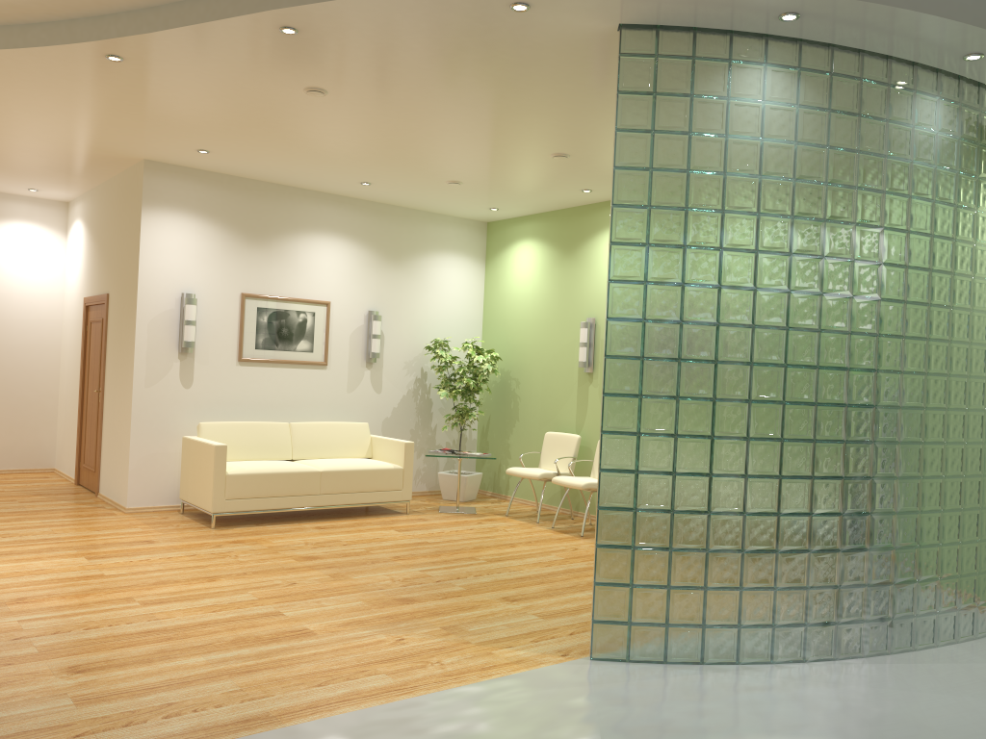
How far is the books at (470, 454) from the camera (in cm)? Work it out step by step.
Edge pixels: (455, 454), (490, 454)
Real span ≈ 36.8 cm
Span in pixels = 490 - 455 = 35 px
Focal length ≈ 850 px
Depth = focal length * real span / span in pixels = 850 * 36.8 / 35 = 893.7 cm
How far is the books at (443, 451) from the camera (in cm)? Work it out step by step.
Edge pixels: (428, 451), (461, 452)
Real span ≈ 35.6 cm
Span in pixels = sqrt((461 - 428)^2 + (452 - 451)^2) = 33 px
Depth = focal length * real span / span in pixels = 850 * 35.6 / 33 = 917.0 cm
